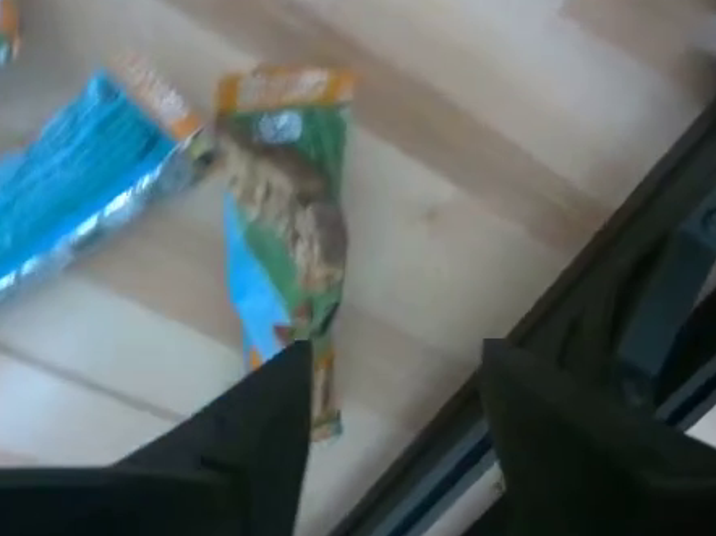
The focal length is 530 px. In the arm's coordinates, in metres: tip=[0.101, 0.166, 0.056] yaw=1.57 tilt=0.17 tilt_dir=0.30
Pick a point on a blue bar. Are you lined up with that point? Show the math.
Blue bar: at (7, 219)
Where the gripper would land: (370, 219)
Error right in the image ≈ -0.102 m
Error up in the image ≈ 0.011 m
Image right, in the arm's axes = (cos(yaw), sin(yaw)) = (cos(1.57), sin(1.57)) = (0.001, 1.000)
Image up, in the arm's axes = (-sin(yaw), cos(yaw)) = (-1.000, 0.001)
Move = error right * image right + error up * image up = -0.102 * (0.001, 1.000) + 0.011 * (-1.000, 0.001) = (-0.011, -0.102) m
Goal = tip + move = (0.101, 0.166) + (-0.011, -0.102) = (0.090, 0.064) m
Length of the move = sqrt((-0.011)^2 + (-0.102)^2) = 0.103 m
Lined up (within 0.02 m)? 0.103 >= 0.02, so no
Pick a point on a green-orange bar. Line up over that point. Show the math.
Green-orange bar: at (290, 219)
Where the gripper would land: (370, 219)
Error right in the image ≈ -0.024 m
Error up in the image ≈ 0.014 m
Image right, in the arm's axes = (cos(yaw), sin(yaw)) = (cos(1.57), sin(1.57)) = (0.001, 1.000)
Image up, in the arm's axes = (-sin(yaw), cos(yaw)) = (-1.000, 0.001)
Move = error right * image right + error up * image up = -0.024 * (0.001, 1.000) + 0.014 * (-1.000, 0.001) = (-0.014, -0.024) m
Goal = tip + move = (0.101, 0.166) + (-0.014, -0.024) = (0.087, 0.142) m
Length of the move = sqrt((-0.014)^2 + (-0.024)^2) = 0.028 m
Lined up already (within 0.02 m)? 0.028 >= 0.02, so no
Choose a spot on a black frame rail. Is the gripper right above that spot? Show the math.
Black frame rail: at (671, 284)
Where the gripper would land: (370, 219)
Error right in the image ≈ 0.069 m
Error up in the image ≈ 0.005 m (as if seen from straight overhead; perspective puts the point's pixel below the landing spot)
Image right, in the arm's axes = (cos(yaw), sin(yaw)) = (cos(1.57), sin(1.57)) = (0.001, 1.000)
Image up, in the arm's axes = (-sin(yaw), cos(yaw)) = (-1.000, 0.001)
Move = error right * image right + error up * image up = 0.069 * (0.001, 1.000) + 0.005 * (-1.000, 0.001) = (-0.005, 0.069) m
Goal = tip + move = (0.101, 0.166) + (-0.005, 0.069) = (0.096, 0.235) m
Length of the move = sqrt((-0.005)^2 + 0.069^2) = 0.069 m
Lined up (within 0.02 m)? 0.069 >= 0.02, so no
